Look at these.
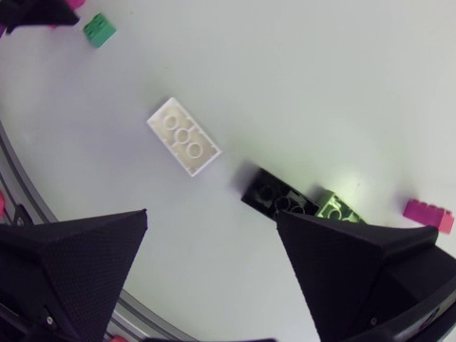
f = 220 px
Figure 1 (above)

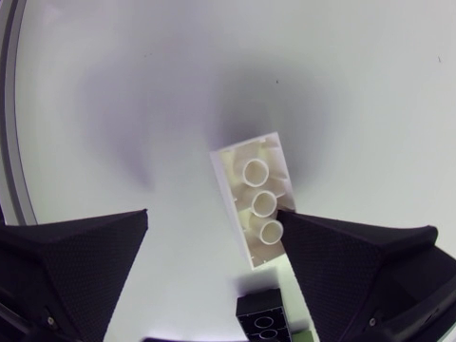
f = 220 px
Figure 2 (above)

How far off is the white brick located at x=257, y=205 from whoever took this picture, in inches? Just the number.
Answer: 4.0
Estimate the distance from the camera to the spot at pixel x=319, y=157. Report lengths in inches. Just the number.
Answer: 4.7
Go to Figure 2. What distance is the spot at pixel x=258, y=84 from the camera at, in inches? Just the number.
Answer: 4.6
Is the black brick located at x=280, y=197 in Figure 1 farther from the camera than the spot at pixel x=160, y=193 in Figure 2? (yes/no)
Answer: yes
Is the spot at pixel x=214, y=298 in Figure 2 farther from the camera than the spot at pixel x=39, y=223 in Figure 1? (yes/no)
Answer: no
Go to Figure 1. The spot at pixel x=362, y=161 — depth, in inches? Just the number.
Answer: 7.4
